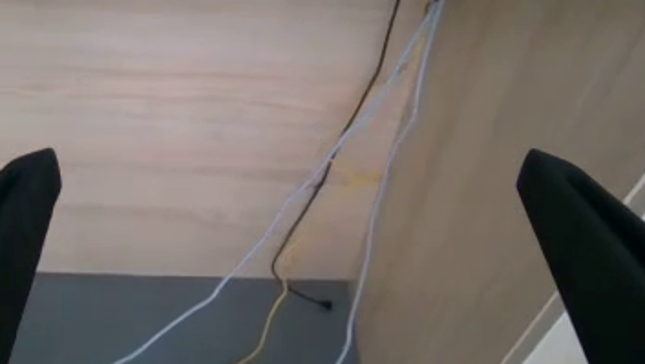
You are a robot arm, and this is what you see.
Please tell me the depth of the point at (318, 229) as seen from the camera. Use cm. 117.1 centimeters
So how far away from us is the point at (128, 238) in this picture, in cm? 114.6 centimeters
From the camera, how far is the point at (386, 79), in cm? 91.9 centimeters
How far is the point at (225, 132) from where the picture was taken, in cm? 97.9 centimeters
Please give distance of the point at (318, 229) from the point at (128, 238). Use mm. 378 millimeters
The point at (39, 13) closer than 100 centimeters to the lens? Yep
